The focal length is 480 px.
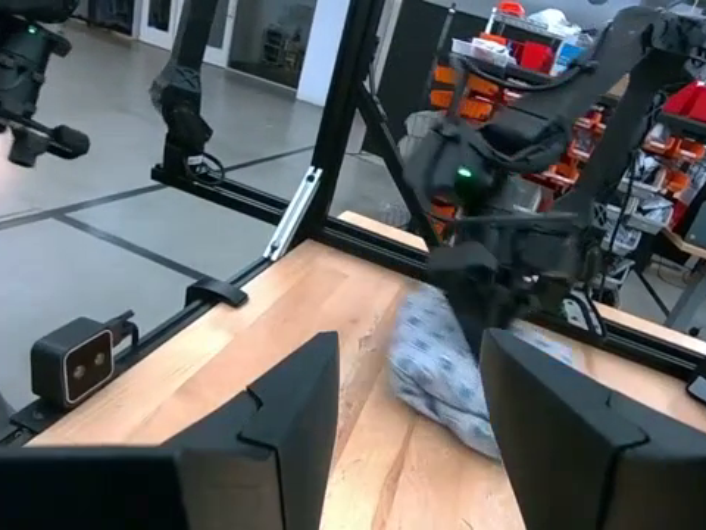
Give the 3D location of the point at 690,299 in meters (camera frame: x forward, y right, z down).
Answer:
(2.367, 1.719, 0.176)

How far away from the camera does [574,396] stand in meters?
0.071

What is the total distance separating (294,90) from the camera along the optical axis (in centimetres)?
585.7

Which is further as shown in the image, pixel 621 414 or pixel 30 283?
pixel 30 283

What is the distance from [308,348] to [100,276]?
7.167 ft

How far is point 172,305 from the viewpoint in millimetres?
1952

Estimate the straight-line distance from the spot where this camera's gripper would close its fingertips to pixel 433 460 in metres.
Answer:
0.312

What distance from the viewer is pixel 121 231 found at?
240.3cm

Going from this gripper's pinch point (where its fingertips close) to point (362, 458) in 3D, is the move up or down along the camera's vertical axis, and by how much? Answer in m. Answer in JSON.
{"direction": "down", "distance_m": 0.130}

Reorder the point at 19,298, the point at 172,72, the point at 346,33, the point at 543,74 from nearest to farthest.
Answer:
1. the point at 346,33
2. the point at 172,72
3. the point at 19,298
4. the point at 543,74

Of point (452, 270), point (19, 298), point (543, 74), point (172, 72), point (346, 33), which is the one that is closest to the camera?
point (452, 270)

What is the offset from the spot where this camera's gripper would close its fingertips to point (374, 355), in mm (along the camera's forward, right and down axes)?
(386, 9, 75)

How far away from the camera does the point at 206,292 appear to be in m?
0.511

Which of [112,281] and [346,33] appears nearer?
[346,33]

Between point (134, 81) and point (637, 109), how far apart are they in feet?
19.405

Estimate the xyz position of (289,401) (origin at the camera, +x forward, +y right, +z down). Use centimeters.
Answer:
(7.1, -0.9, 2.0)

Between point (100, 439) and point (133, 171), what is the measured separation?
10.440ft

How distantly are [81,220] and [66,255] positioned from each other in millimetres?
379

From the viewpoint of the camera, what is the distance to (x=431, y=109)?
9.100 feet

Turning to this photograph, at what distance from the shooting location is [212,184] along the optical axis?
0.768 m

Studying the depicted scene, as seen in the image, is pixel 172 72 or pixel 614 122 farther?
pixel 172 72

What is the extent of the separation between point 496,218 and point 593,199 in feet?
0.652

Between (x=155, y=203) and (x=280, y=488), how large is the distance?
2.989 m

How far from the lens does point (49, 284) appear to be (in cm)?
186.9

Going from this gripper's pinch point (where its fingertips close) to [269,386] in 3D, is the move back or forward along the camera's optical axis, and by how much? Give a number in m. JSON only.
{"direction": "back", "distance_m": 0.034}

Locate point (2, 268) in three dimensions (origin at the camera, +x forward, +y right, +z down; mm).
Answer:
(1886, -1385, 15)

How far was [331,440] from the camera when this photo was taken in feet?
0.304
